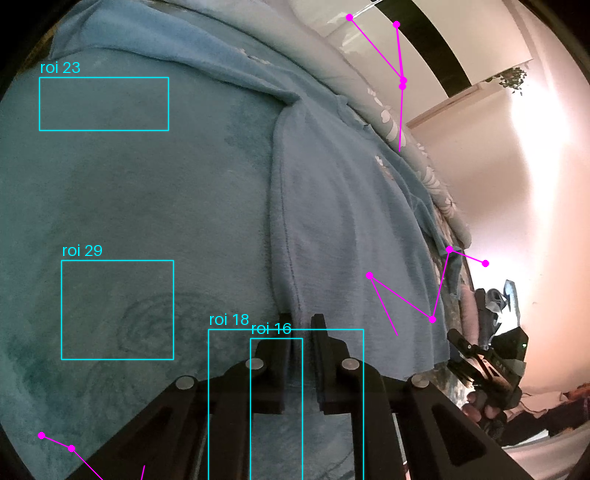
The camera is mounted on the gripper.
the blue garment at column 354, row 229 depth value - 19.6 centimetres
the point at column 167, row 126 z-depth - 11.6 centimetres
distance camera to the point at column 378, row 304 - 18.8 centimetres
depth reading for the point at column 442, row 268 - 43.9 centimetres
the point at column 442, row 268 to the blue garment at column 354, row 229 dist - 36.8 centimetres
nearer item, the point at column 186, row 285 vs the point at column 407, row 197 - The point at column 186, row 285
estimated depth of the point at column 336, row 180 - 21.5 centimetres
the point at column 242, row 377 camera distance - 6.9 centimetres
